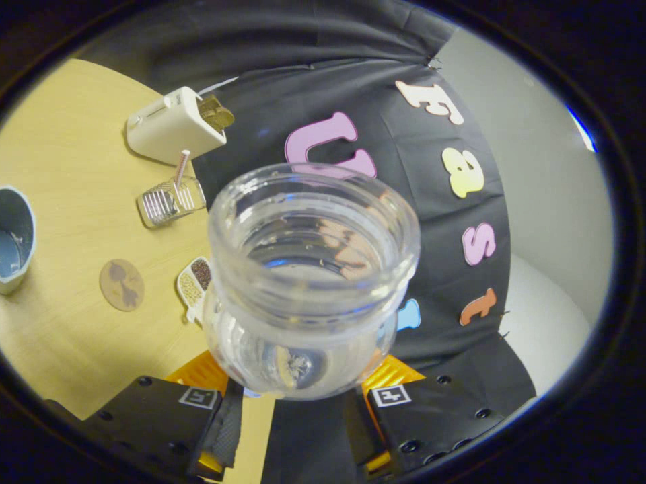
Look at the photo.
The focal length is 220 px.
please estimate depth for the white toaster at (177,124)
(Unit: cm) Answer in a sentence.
It's about 28.7 centimetres away.
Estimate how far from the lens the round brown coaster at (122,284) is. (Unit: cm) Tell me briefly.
About 20.8 centimetres.
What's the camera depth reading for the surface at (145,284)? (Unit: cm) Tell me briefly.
Maybe 26.0 centimetres.
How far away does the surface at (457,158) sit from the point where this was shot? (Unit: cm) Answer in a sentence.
The depth is 81.1 centimetres.
